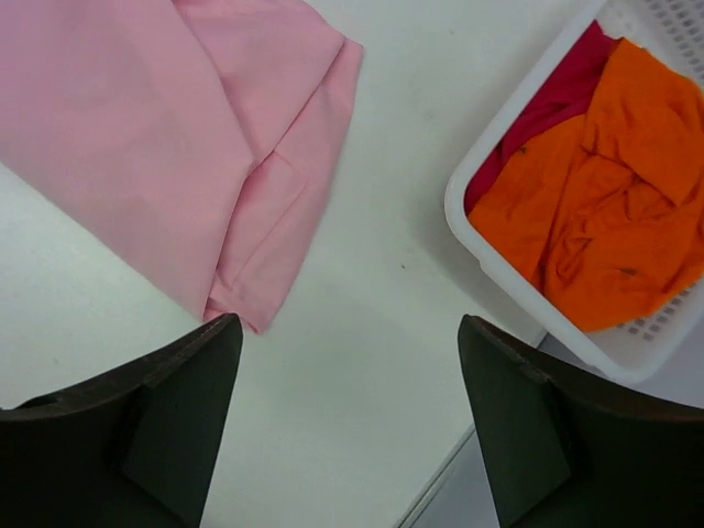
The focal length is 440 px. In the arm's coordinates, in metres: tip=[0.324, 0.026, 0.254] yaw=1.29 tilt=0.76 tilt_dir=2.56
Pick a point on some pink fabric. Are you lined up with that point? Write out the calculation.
Pink fabric: at (182, 125)
Where the gripper would land if lowered straight down: (276, 250)
Gap right in the picture ≈ -0.071 m
Gap up in the picture ≈ 0.101 m
Picture right, in the arm's axes = (cos(yaw), sin(yaw)) = (cos(1.29), sin(1.29)) = (0.277, 0.961)
Picture up, in the arm's axes = (-sin(yaw), cos(yaw)) = (-0.961, 0.277)
Move = gap right · picture right + gap up · picture up = -0.071 · (0.277, 0.961) + 0.101 · (-0.961, 0.277) = (-0.117, -0.040) m
Goal = tip + move = (0.324, 0.026) + (-0.117, -0.040) = (0.207, -0.014) m
Distance to move = √((-0.117)² + (-0.040)²) = 0.124 m
Lined up (within 0.02 m)? 0.124 ≥ 0.02, so no
